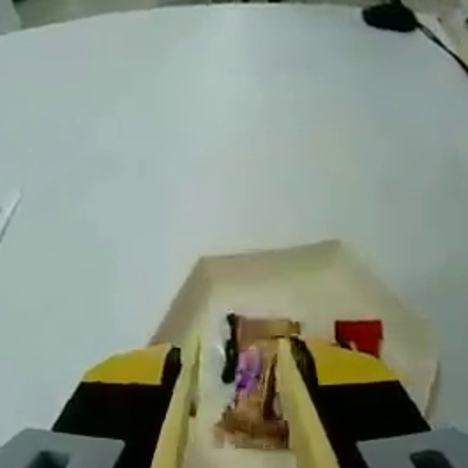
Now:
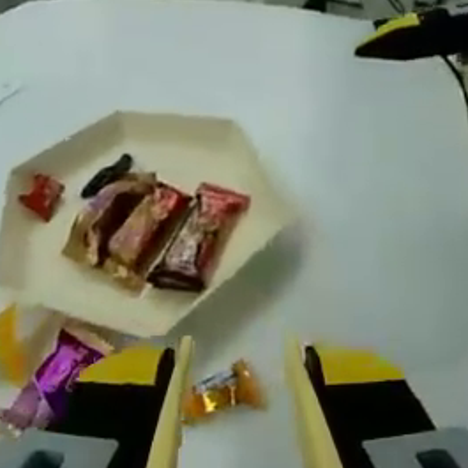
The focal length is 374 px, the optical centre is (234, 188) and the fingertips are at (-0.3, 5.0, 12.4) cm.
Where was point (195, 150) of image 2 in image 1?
[294, 277]
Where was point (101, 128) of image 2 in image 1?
[186, 286]
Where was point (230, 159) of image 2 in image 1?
[338, 279]
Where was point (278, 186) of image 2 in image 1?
[402, 301]
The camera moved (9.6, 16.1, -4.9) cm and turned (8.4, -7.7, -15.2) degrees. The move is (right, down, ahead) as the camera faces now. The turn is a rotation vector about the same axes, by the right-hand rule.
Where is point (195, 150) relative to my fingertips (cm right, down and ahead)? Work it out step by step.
In image 1: (294, 277)
Lens distortion: small
Without the rotation = (294, 277) rotated by (-8.4, 7.7, 15.2) degrees = (315, 361)
Parallax in y = 361 - 150 = 211 px
Pixels from centre = 361 - 188 = 173 px
Depth = (focal length * move down - pixels from centre * move ahead) / parallax = (374 * 16.1 - 173 * (-4.9)) / 211 = (6021.4 - (-847.7)) / 211 = 6869.1 / 211 = 32.6 cm
Right of the camera = (x - centre x) * depth / focal length = (195 - 234) * 32.6 / 374 = -3.4 cm
Down from the camera = (y - centre y) * depth / focal length = (150 - 188) * 32.6 / 374 = -3.3 cm
From the fingertips = (right, down, depth) - fingertips = (-3.4, -3.3, 32.6) - (-0.3, 5.0, 12.4) = (-3.1, -8.3, 20.2) cm
Would the fingertips close on that exact spot? no
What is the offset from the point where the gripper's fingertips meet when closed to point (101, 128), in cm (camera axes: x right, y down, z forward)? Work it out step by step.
In image 1: (186, 286)
Lens distortion: small
Without the rotation = (186, 286) rotated by (-8.4, 7.7, 15.2) degrees = (203, 335)
Parallax in y = 335 - 128 = 207 px
Pixels from centre = 335 - 188 = 147 px
Depth = (focal length * move down - pixels from centre * move ahead) / parallax = (374 * 16.1 - 147 * (-4.9)) / 207 = (6021.4 - (-720.3)) / 207 = 6741.7 / 207 = 32.6 cm
Right of the camera: about -12.2 cm
Down from the camera: about -5.6 cm
From the fingertips = (right, down, depth) - fingertips = (-12.2, -5.6, 32.6) - (-0.3, 5.0, 12.4) = (-11.9, -10.6, 20.2) cm
Would the fingertips close on that exact spot? no
